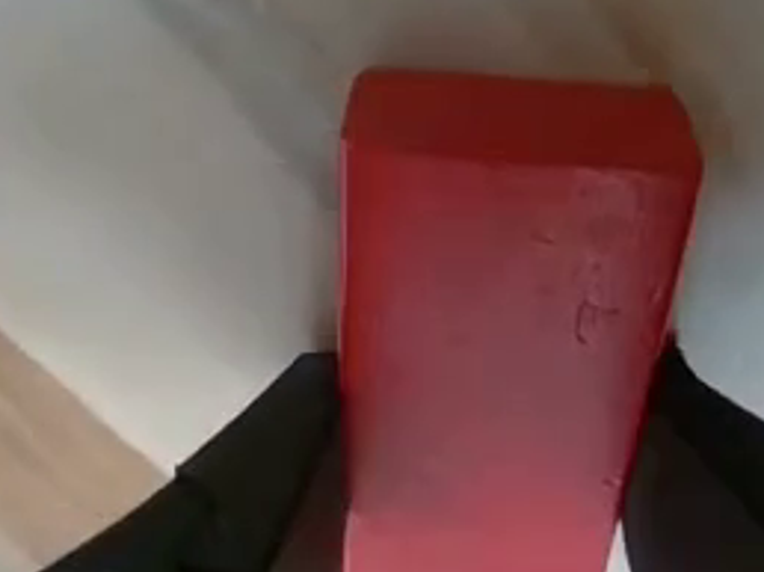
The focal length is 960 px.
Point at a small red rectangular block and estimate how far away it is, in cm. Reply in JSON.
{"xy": [516, 179], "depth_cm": 7.3}
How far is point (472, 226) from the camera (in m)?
0.076
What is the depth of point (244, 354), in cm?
10.6
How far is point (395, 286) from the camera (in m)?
0.079
